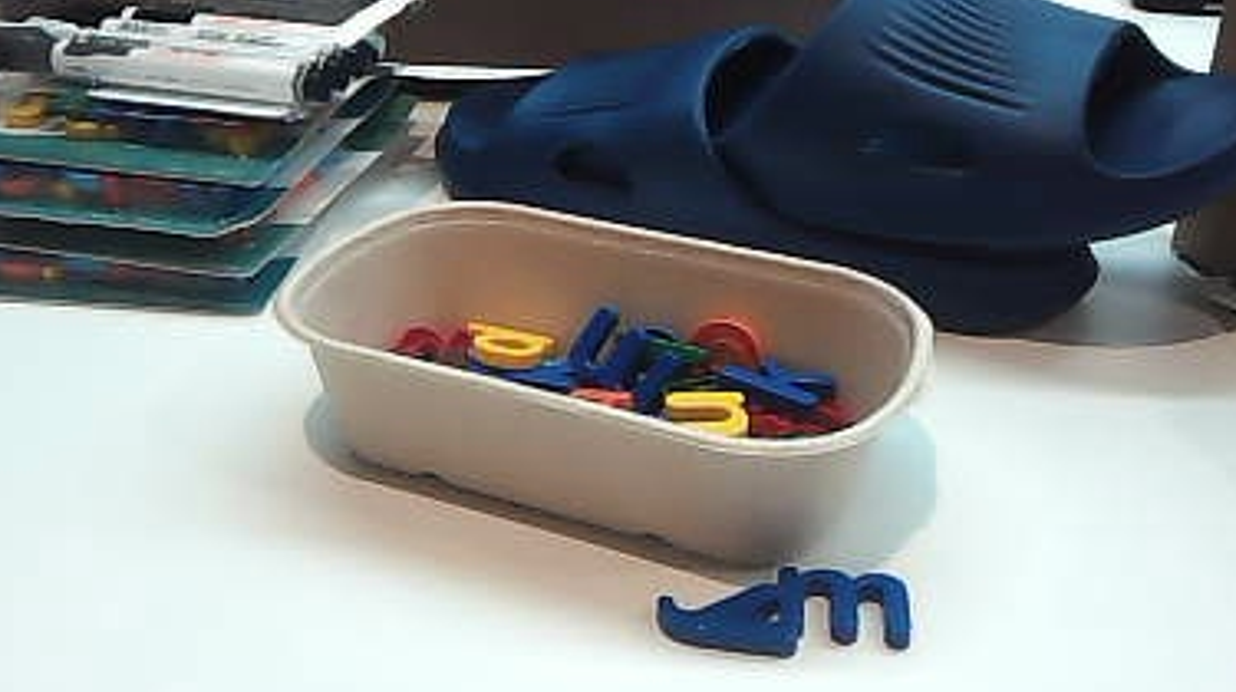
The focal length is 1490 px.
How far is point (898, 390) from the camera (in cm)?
41.6
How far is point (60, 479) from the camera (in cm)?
44.3
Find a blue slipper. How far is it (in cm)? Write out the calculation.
Pixel: (957, 110)
Edges: (790, 59), (1195, 208)
Size in the image = sqrt((1195 - 790)**2 + (208 - 59)**2) = 432 px
True size ~ 14.3 cm
Distance from the camera = focal length * true size / size in the image = 1490 * 14.3 / 432 = 49.3 cm
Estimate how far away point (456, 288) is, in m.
0.51
